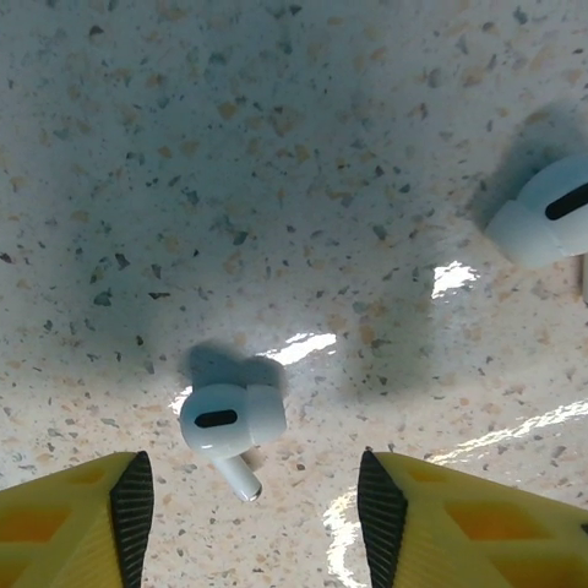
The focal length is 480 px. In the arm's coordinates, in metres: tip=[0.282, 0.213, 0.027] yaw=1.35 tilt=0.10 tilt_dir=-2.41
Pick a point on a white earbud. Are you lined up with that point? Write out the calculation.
White earbud: pixel (229, 425)
Going straight down, the gripper lands at: (257, 453)
Gap right in the image ≈ -0.005 m
Gap up in the image ≈ 0.007 m
Image right, in the arm's axes = (cos(yaw), sin(yaw)) = (cos(1.35), sin(1.35)) = (0.219, 0.976)
Image up, in the arm's axes = (-sin(yaw), cos(yaw)) = (-0.976, 0.219)
Move = gap right × image right + gap up × image up = -0.005 × (0.219, 0.976) + 0.007 × (-0.976, 0.219) = (-0.008, -0.003) m
Goal = tip + move = (0.282, 0.213) + (-0.008, -0.003) = (0.274, 0.210) m
Length of the move = √((-0.008)² + (-0.003)²) = 0.009 m
Lined up (within 0.02 m)? 0.009 < 0.02, so yes
